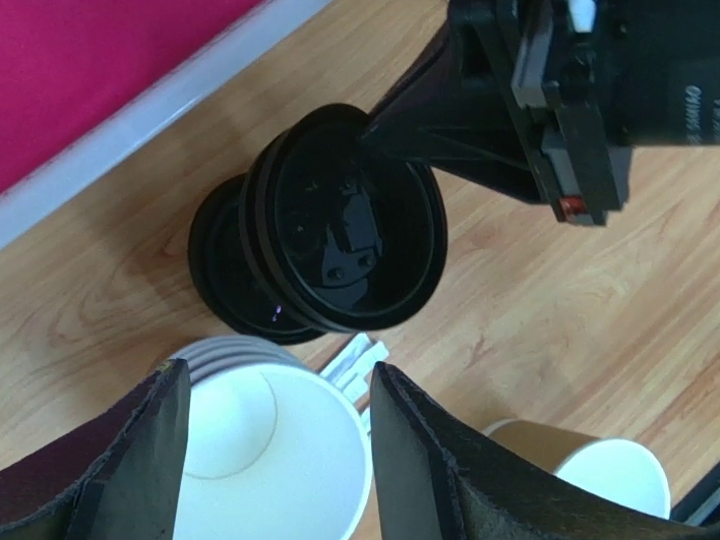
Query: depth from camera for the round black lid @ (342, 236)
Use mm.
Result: 274 mm
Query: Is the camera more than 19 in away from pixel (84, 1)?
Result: no
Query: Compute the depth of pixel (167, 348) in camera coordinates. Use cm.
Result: 36.1 cm
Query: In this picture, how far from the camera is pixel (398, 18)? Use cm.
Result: 40.9 cm
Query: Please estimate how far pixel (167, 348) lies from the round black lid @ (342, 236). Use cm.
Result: 14.5 cm
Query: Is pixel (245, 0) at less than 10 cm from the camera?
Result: no
